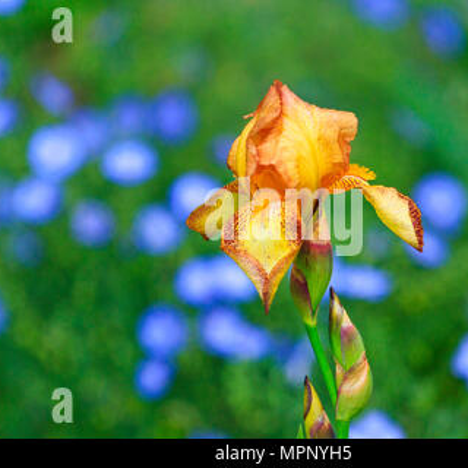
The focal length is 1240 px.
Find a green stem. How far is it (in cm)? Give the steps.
Pixel: (322, 361)
Edge pixels: (306, 323), (335, 405)
Span in the image = sqrt((335 - 306)^2 + (405 - 323)^2) = 87 px
Actual span: about 3.9 cm
Depth = focal length * actual span / span in the image = 1240 * 3.9 / 87 = 55.6 cm
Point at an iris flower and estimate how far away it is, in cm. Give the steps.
Pixel: (287, 168)
Edge pixels: (205, 236), (354, 136)
Span in the image = sqrt((354 - 205)^2 + (236 - 136)^2) = 179 px
Actual span: about 7.8 cm
Depth = focal length * actual span / span in the image = 1240 * 7.8 / 179 = 54.0 cm
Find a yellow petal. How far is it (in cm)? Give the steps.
Pixel: (293, 144)
Edge pixels: (231, 149), (354, 136)
Span in the image = sqrt((354 - 231)^2 + (149 - 136)^2) = 124 px
Actual span: about 5.4 cm
Depth = focal length * actual span / span in the image = 1240 * 5.4 / 124 = 54.0 cm
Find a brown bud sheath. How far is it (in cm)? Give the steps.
Pixel: (354, 391)
Edge pixels: (342, 420), (364, 353)
Span in the image = sqrt((364 - 342)^2 + (420 - 353)^2) = 71 px
Actual span: about 3.2 cm
Depth = focal length * actual span / span in the image = 1240 * 3.2 / 71 = 55.9 cm
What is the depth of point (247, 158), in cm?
53.6
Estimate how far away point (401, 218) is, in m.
0.541
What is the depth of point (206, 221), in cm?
56.1
